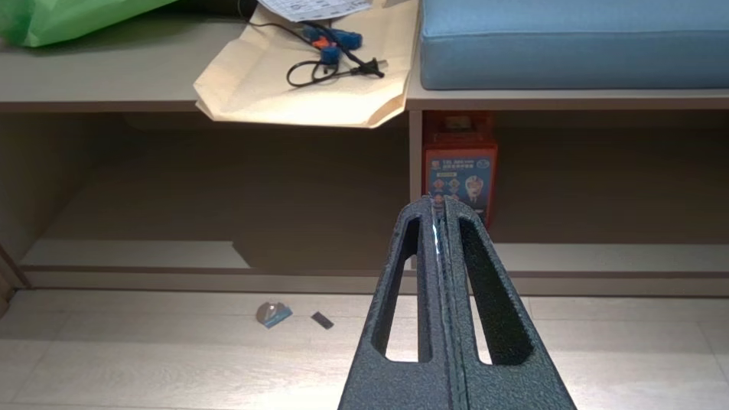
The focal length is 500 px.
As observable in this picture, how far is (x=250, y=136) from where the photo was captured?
128.9cm

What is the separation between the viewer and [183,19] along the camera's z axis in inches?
38.09

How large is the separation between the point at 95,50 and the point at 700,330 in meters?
1.173

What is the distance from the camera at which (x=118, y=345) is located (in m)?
0.921

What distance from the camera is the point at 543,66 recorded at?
2.219 feet

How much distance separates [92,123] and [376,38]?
767mm

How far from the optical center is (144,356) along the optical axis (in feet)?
2.941

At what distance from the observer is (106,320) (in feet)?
3.170

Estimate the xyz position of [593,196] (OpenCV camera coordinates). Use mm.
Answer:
(491, -18, 1035)

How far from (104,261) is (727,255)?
119.4 cm

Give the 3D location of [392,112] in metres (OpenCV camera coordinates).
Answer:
(0.039, -0.122, 0.666)

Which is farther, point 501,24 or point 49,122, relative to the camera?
point 49,122

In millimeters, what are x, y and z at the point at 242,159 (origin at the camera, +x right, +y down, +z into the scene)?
(-287, -108, 1220)

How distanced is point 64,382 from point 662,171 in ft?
4.153

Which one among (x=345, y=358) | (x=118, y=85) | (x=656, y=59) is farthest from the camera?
(x=345, y=358)

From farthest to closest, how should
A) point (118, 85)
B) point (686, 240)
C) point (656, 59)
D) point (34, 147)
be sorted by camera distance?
point (34, 147)
point (686, 240)
point (118, 85)
point (656, 59)

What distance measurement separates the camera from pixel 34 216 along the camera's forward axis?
1.043 meters

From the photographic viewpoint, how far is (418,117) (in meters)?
0.716

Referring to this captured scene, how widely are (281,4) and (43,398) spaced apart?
78.2 centimetres

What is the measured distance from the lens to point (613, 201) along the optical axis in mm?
1023

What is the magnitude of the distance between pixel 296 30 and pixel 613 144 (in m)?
0.789

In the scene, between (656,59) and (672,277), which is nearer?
(656,59)

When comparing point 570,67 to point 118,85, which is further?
point 118,85
